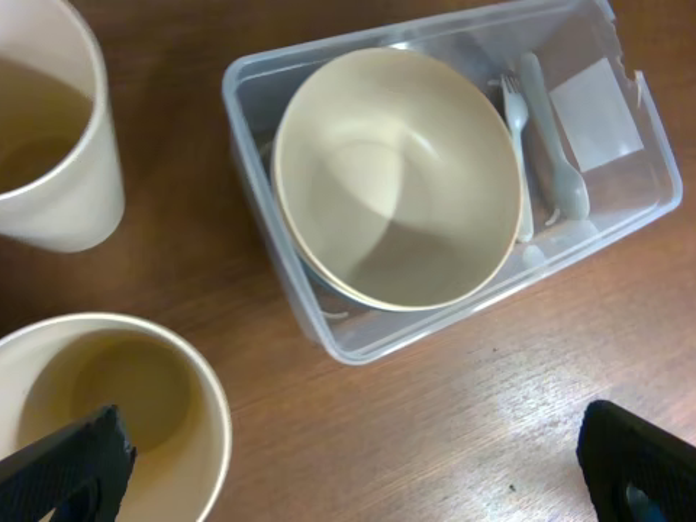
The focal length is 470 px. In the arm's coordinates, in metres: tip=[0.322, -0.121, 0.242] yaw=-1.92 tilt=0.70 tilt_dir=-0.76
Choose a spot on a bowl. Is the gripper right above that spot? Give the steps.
Bowl: at (395, 173)
Spot straight below the gripper: (240, 368)
Error right in the picture ≈ 0.104 m
Error up in the picture ≈ 0.149 m
Picture right, in the arm's axes = (cos(yaw), sin(yaw)) = (cos(-1.92), sin(-1.92)) = (-0.342, -0.940)
Picture up, in the arm's axes = (-sin(yaw), cos(yaw)) = (0.940, -0.342)
Move = error right * picture right + error up * picture up = 0.104 * (-0.342, -0.940) + 0.149 * (0.940, -0.342) = (0.104, -0.149) m
New position = tip + move = (0.322, -0.121) + (0.104, -0.149) = (0.426, -0.270) m
Distance to move = sqrt(0.104^2 + (-0.149)^2) = 0.182 m
Lined up (within 0.02 m)? 0.182 >= 0.02, so no
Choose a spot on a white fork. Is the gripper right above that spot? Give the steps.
White fork: at (514, 102)
Spot straight below the gripper: (240, 368)
Error right in the picture ≈ 0.230 m
Error up in the picture ≈ 0.241 m
Picture right, in the arm's axes = (cos(yaw), sin(yaw)) = (cos(-1.92), sin(-1.92)) = (-0.342, -0.940)
Picture up, in the arm's axes = (-sin(yaw), cos(yaw)) = (0.940, -0.342)
Move = error right * picture right + error up * picture up = 0.230 * (-0.342, -0.940) + 0.241 * (0.940, -0.342) = (0.148, -0.299) m
New position = tip + move = (0.322, -0.121) + (0.148, -0.299) = (0.470, -0.420) m
Distance to move = sqrt(0.148^2 + (-0.299)^2) = 0.334 m
Lined up (within 0.02 m)? 0.334 >= 0.02, so no
